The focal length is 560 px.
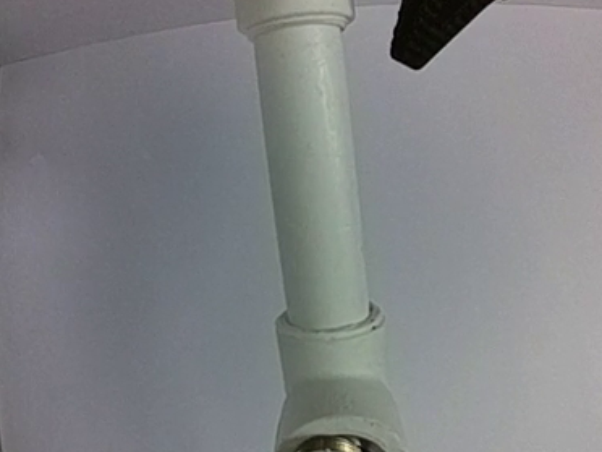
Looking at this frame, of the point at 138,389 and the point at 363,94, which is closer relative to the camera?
the point at 138,389

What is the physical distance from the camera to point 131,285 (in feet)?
2.058

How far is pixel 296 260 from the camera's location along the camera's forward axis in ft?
0.507

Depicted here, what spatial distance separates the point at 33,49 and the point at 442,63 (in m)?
0.549

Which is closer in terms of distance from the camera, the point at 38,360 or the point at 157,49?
the point at 38,360

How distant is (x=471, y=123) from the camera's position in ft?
2.223

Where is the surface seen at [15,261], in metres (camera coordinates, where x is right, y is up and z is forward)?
(-0.355, -0.038, 0.632)

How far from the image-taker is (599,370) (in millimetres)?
605

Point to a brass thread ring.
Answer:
(337, 446)

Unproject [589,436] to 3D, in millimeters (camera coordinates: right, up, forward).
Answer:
(354, -251, 584)

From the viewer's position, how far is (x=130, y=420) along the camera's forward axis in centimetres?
59.0

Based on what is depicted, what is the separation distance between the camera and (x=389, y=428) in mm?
141

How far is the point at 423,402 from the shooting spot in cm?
59.7

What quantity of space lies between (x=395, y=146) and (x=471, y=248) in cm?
15.3

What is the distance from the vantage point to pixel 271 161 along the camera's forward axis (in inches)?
5.99

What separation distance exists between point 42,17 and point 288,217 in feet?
2.069

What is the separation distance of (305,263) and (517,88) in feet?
2.096

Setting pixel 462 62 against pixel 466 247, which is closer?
pixel 466 247
